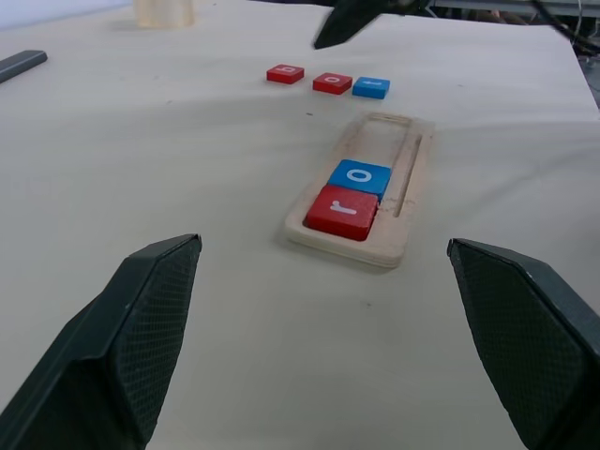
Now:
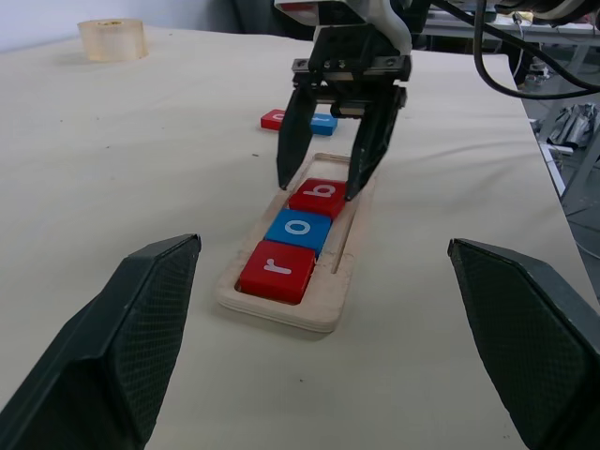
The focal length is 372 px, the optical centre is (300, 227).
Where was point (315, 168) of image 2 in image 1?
[370, 126]
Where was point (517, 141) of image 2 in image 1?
[577, 108]
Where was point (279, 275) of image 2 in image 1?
[345, 214]
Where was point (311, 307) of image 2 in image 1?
[376, 244]
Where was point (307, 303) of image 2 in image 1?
[372, 240]
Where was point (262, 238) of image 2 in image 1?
[326, 183]
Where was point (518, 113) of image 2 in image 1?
[579, 82]
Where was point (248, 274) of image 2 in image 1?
[315, 213]
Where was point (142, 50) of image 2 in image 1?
[191, 17]
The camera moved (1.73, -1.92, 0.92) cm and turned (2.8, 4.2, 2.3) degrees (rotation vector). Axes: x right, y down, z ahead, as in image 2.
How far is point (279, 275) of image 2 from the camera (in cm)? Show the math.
Same point in image 1: (345, 214)
Lens distortion: small
Without the rotation = (345, 214) rotated by (-2.8, -4.2, -2.3) degrees = (317, 231)
Parallax in y = 231 - 275 = -44 px
Pixels from centre = 231 - 227 = 4 px
Depth = (focal length * move down - pixels from centre * move ahead) / parallax = (372 * (-1.92) - 4 * 0.92) / (-44) = (-714.24 - 3.68) / (-44) = -717.92 / (-44) = 16.3 cm
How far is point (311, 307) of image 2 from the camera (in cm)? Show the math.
Same point in image 1: (376, 244)
Lens distortion: small
Without the rotation = (376, 244) rotated by (-2.8, -4.2, -2.3) degrees = (349, 259)
Parallax in y = 259 - 307 = -48 px
Pixels from centre = 259 - 227 = 32 px
Depth = (focal length * move down - pixels from centre * move ahead) / parallax = (372 * (-1.92) - 32 * 0.92) / (-48) = (-714.24 - 29.44) / (-48) = -743.68 / (-48) = 15.5 cm
